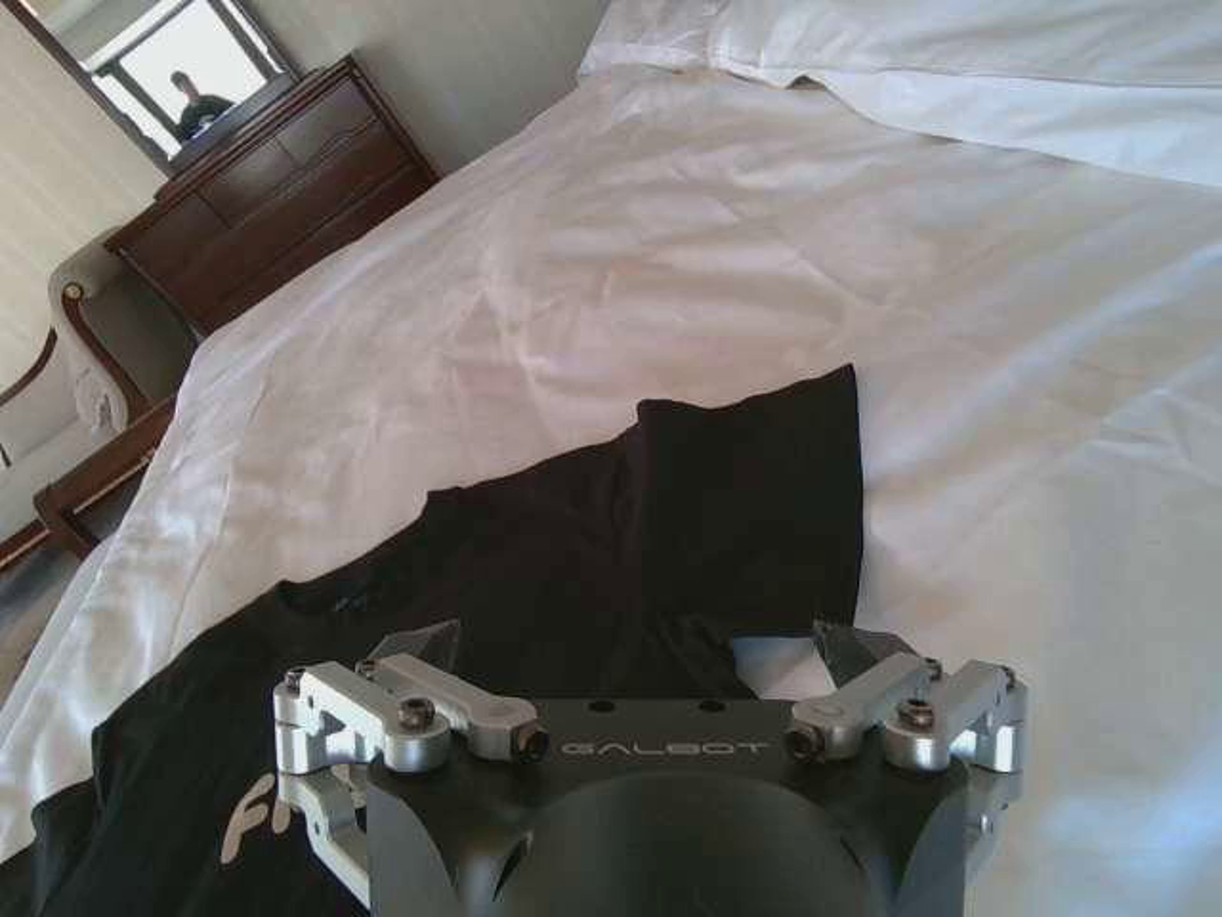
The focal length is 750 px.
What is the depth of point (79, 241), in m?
3.157
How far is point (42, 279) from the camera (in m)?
3.198
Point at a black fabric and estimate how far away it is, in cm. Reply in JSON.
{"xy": [600, 572], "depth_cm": 46.8}
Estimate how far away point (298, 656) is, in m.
0.563
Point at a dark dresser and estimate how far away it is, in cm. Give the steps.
Position in the image: (325, 163)
Opposite edges: (153, 285), (392, 114)
Size in the image = sqrt((392 - 153)^2 + (285 - 114)^2) = 294 px
Real size ≈ 113.8 cm
Distance from the camera = focal length * real size / size in the image = 750 * 113.8 / 294 = 290.3 cm
